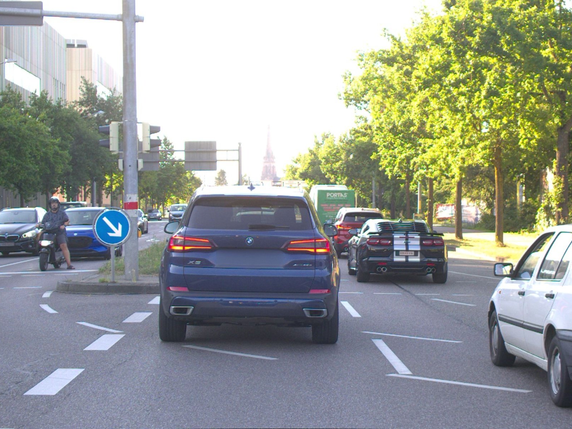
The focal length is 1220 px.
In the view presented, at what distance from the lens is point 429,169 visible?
209ft

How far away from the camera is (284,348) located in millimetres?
13351

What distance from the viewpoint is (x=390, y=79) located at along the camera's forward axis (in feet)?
183

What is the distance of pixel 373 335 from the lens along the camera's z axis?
584 inches

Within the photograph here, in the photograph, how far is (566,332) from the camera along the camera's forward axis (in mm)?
9234

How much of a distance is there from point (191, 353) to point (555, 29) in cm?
2458

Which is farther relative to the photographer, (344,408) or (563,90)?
(563,90)

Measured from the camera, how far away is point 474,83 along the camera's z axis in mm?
35898

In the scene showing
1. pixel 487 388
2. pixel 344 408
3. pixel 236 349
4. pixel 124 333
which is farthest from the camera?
pixel 124 333

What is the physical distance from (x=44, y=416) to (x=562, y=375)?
156 inches

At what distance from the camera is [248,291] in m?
12.2

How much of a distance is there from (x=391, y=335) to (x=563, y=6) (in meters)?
25.3

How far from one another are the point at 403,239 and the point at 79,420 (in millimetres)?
16306

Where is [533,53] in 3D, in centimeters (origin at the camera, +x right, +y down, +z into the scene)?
(682, -440, 3386)

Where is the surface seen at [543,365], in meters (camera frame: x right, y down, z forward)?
(2.15, 1.25, 10.21)

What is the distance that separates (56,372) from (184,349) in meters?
1.99

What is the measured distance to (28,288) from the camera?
73.4 feet

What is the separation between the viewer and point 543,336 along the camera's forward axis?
10.0m

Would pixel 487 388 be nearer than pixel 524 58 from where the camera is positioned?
Yes

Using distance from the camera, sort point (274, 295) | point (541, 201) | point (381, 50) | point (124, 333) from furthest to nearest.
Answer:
1. point (541, 201)
2. point (381, 50)
3. point (124, 333)
4. point (274, 295)

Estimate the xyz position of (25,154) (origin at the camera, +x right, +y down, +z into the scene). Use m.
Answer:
(-16.08, -3.65, 75.33)

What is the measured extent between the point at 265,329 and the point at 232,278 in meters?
0.64
